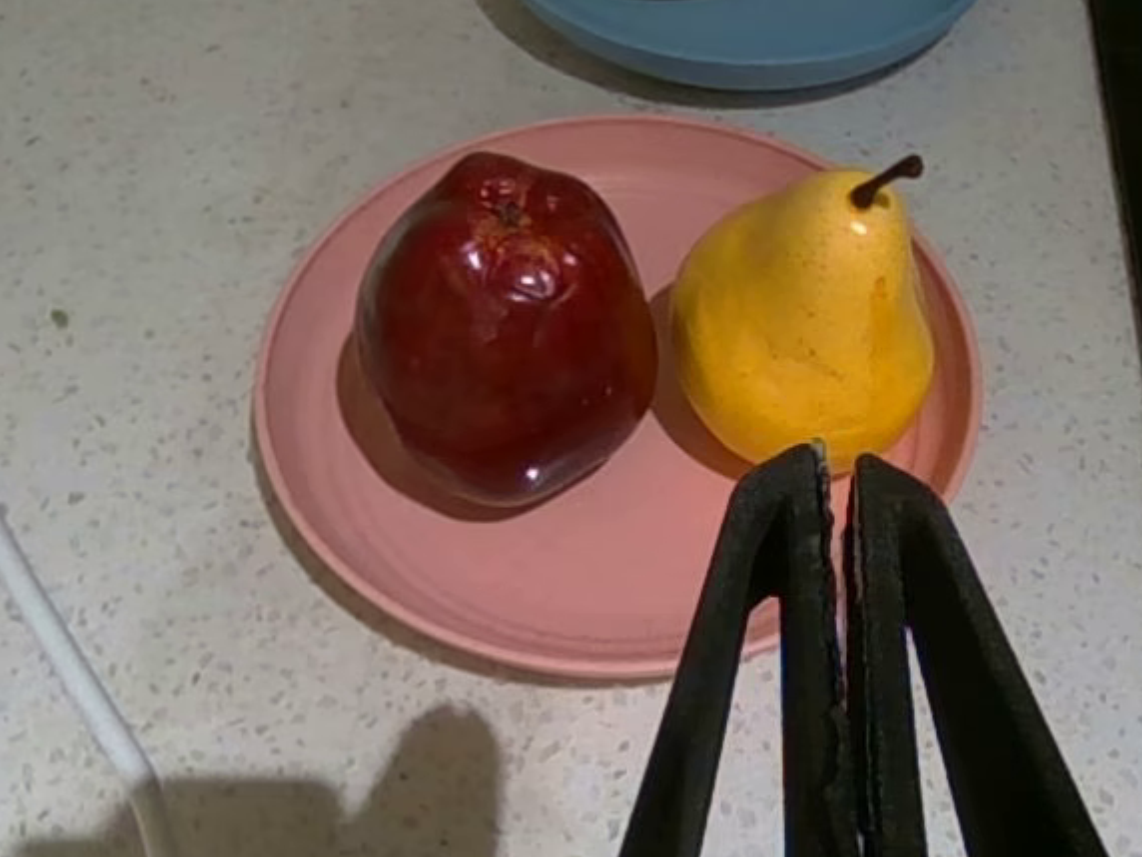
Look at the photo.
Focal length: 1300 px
Suppose the yellow pear at (801,332) gets packed so it sits right over the red apple at (500,306). In the photo, does the yellow pear at (801,332) move left or right? left
If a tool sweeps the red apple at (500,306) leftward in the camera image, does the red apple at (500,306) get closer to the yellow pear at (801,332)? no
